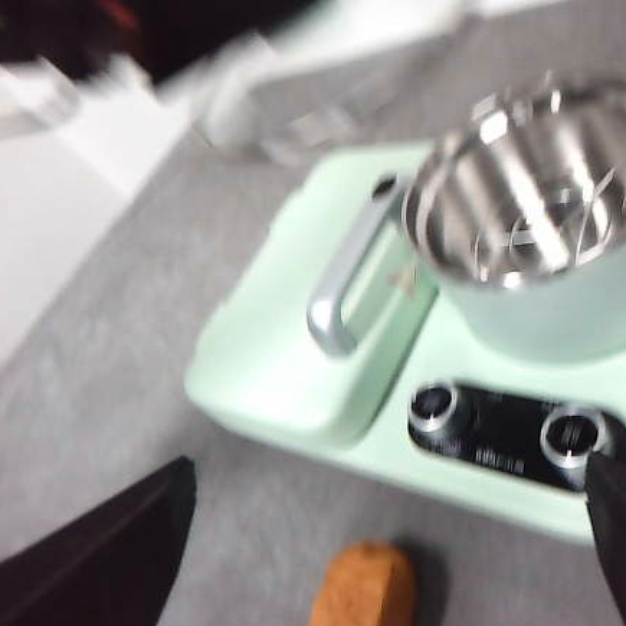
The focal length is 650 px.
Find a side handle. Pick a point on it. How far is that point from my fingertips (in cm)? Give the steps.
Where the fingertips would meet: at (392, 476), depth ≈ 12.3 cm
Side handle: at (328, 330), depth ≈ 40.2 cm
Ahead = object depth − fingertip depth = 40.2 − 12.3 = 27.9 cm
Right of the fingertips ≈ -3.7 cm
Down from the fingertips ≈ -2.3 cm
Distance = √(ahead² + right² + down²) = √(27.9² + (-3.7)² + (-2.3)²) = 28.2 cm
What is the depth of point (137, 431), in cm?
62.4
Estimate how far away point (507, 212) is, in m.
0.380
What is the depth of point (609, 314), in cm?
33.5
